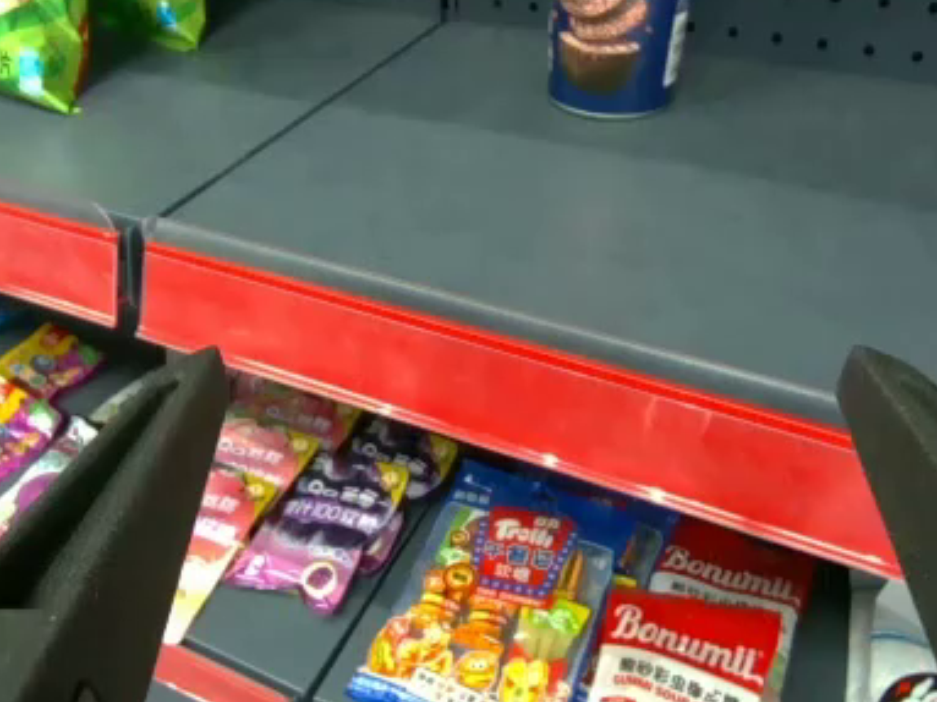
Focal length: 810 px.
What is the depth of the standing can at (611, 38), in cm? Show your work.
Actual span: about 6.3 cm
Opposite edges: (550, 36), (682, 41)
Apparent span = sqrt((682 - 550)^2 + (41 - 36)^2) = 132 px
Depth = focal length * actual span / apparent span = 810 * 6.3 / 132 = 38.7 cm
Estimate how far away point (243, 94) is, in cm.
42.7
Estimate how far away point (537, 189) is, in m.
0.342
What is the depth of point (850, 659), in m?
0.641
